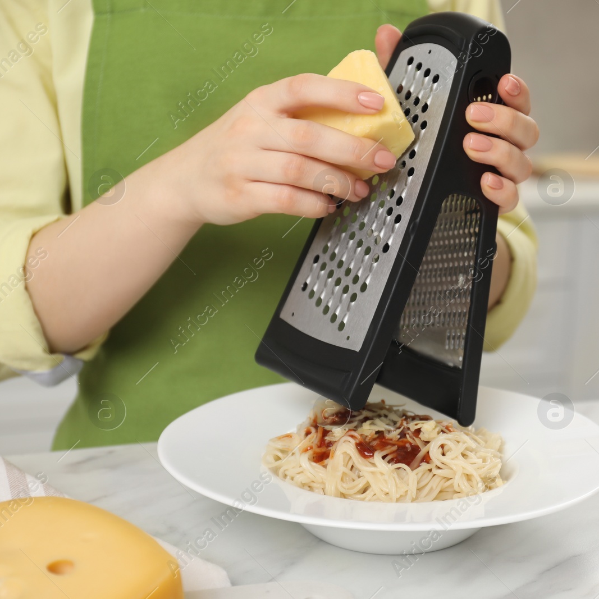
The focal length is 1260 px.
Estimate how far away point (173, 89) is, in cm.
98.9
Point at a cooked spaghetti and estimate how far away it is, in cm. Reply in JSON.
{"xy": [385, 455], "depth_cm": 77.3}
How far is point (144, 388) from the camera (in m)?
1.00
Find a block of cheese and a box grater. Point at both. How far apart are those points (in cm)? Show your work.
Block of cheese: pixel (366, 124), depth ≈ 73.8 cm
Box grater: pixel (403, 246), depth ≈ 72.9 cm
Offset in the image plane ≈ 7.5 cm
Depth offset = 73.8 − 72.9 = 0.9 cm
Distance = √(offset in the image plane² + depth offset²) = √(7.5² + 0.9²) = 7.6 cm
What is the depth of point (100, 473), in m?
0.82
